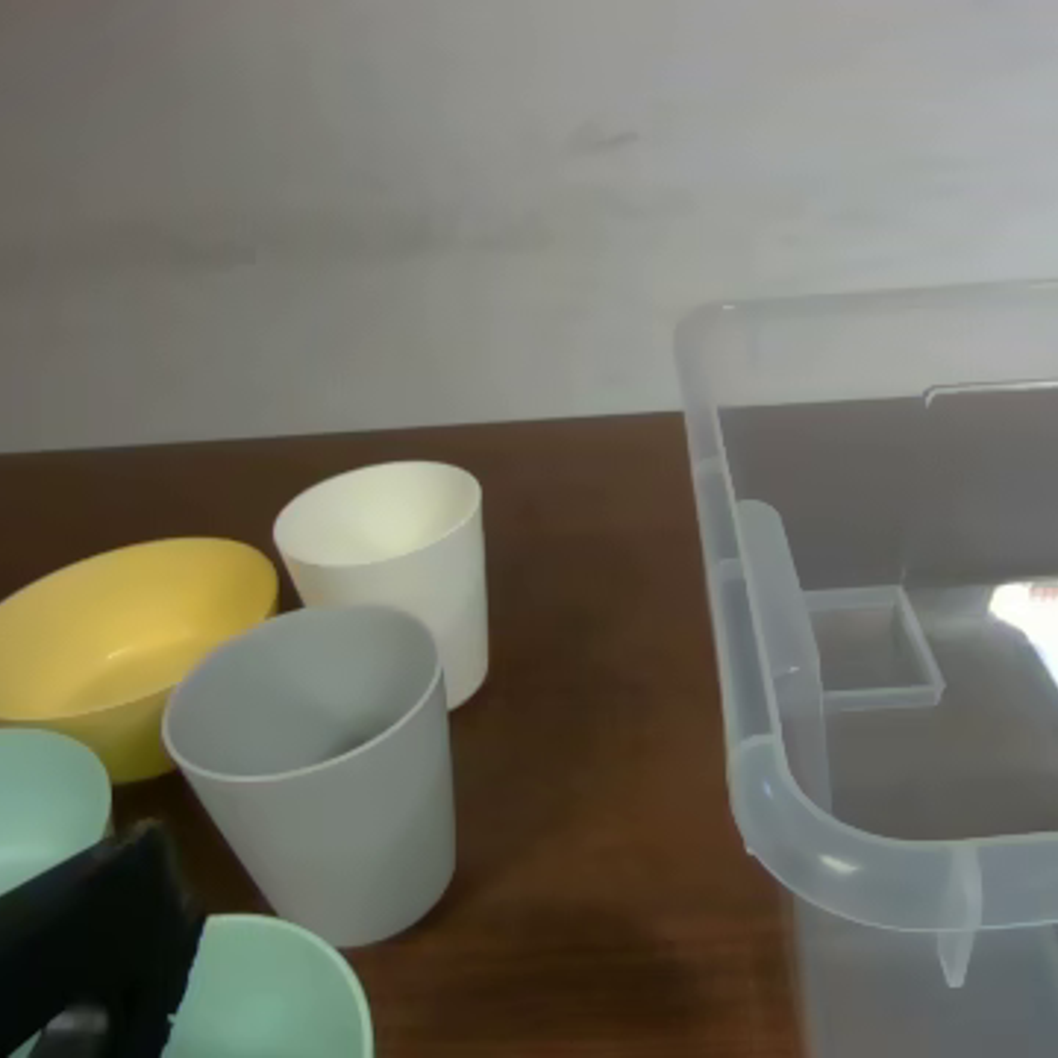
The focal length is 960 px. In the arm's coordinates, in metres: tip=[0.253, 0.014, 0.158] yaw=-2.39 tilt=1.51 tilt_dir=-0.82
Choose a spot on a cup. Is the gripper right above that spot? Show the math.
Cup: at (380, 530)
Spot straight below the gripper: below the image
Error right in the image ≈ -0.115 m
Error up in the image ≈ 0.262 m
Image right, in the arm's axes = (cos(yaw), sin(yaw)) = (cos(-2.39), sin(-2.39)) = (-0.731, -0.683)
Image up, in the arm's axes = (-sin(yaw), cos(yaw)) = (0.683, -0.731)
Move = error right · image right + error up · image up = -0.115 · (-0.731, -0.683) + 0.262 · (0.683, -0.731) = (0.263, -0.113) m
Goal = tip + move = (0.253, 0.014) + (0.263, -0.113) = (0.516, -0.099) m
Length of the move = √(0.263² + (-0.113)²) = 0.286 m
Lined up (within 0.02 m)? 0.286 ≥ 0.02, so no
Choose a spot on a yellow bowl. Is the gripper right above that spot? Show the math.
Yellow bowl: at (74, 656)
Spot straight below the gripper: below the image
Error right in the image ≈ -0.256 m
Error up in the image ≈ 0.255 m
Image right, in the arm's axes = (cos(yaw), sin(yaw)) = (cos(-2.39), sin(-2.39)) = (-0.731, -0.683)
Image up, in the arm's axes = (-sin(yaw), cos(yaw)) = (0.683, -0.731)
Move = error right · image right + error up · image up = -0.256 · (-0.731, -0.683) + 0.255 · (0.683, -0.731) = (0.361, -0.012) m
Goal = tip + move = (0.253, 0.014) + (0.361, -0.012) = (0.614, 0.002) m
Length of the move = √(0.361² + (-0.012)²) = 0.361 m
Lined up (within 0.02 m)? 0.361 ≥ 0.02, so no
